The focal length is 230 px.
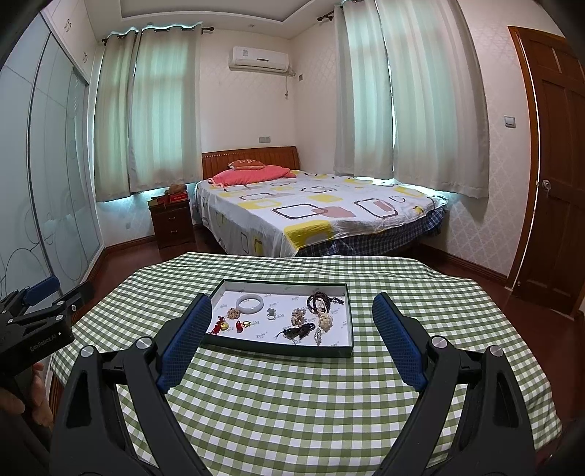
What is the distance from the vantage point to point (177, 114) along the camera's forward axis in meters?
2.121

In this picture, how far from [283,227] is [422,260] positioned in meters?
1.394

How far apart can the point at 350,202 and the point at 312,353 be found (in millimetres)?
1063

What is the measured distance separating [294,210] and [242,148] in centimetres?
206.6

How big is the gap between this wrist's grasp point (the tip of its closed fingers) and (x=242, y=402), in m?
0.292

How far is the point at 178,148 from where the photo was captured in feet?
7.417

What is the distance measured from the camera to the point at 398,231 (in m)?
1.225

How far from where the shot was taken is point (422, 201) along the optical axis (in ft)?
4.702

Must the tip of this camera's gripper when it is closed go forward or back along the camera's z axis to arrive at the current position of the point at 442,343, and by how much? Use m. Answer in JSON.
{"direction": "back", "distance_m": 0.062}

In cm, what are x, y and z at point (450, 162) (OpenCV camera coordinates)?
(120.9, -56.9, 135.0)

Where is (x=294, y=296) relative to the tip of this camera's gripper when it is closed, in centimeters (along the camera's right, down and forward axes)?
(0.2, 11.8, 43.6)

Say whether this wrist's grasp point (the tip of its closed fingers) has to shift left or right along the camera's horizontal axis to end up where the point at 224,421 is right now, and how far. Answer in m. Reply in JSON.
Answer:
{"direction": "left", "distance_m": 0.106}

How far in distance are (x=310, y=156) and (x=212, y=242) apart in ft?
5.626

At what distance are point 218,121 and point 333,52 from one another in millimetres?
1689

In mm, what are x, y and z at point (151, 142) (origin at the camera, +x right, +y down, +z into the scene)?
(-1608, -1071, 2039)

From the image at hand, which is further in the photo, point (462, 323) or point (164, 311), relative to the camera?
point (164, 311)

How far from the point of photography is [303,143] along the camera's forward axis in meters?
2.996

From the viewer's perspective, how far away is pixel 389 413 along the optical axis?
24.4 cm

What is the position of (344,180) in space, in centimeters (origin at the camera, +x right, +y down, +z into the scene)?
(51.8, -55.2, 215.6)

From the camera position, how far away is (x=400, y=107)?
155.9 centimetres

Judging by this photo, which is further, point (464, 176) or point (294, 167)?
point (294, 167)

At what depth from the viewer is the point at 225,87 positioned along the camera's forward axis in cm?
237.8

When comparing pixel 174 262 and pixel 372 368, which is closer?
pixel 372 368

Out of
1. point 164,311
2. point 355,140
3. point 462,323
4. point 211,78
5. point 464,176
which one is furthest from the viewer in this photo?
point 211,78

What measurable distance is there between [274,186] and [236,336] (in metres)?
1.725

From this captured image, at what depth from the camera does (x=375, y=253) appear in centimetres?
117.4

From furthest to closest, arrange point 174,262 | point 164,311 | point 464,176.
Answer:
point 464,176 > point 174,262 > point 164,311
